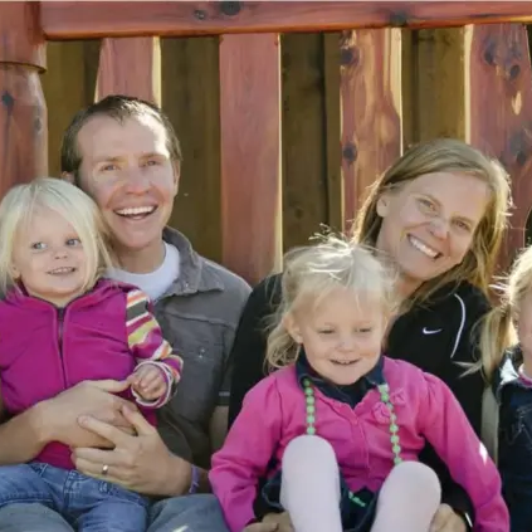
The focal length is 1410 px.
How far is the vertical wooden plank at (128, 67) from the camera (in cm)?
319.7
